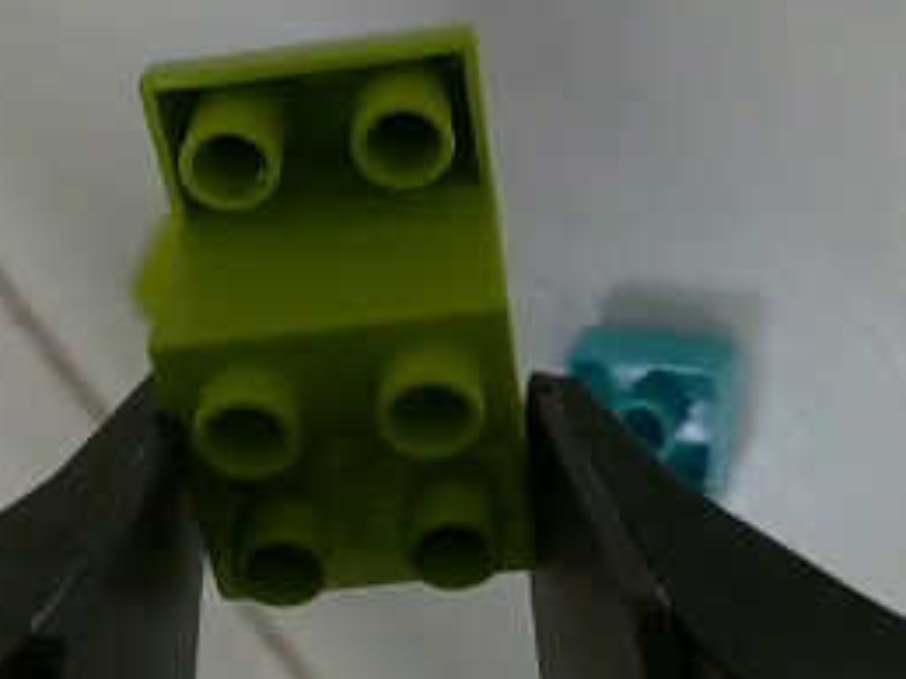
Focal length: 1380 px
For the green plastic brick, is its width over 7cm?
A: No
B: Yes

A

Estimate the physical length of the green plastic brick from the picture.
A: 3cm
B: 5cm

B

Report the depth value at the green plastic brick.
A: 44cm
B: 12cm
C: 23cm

B

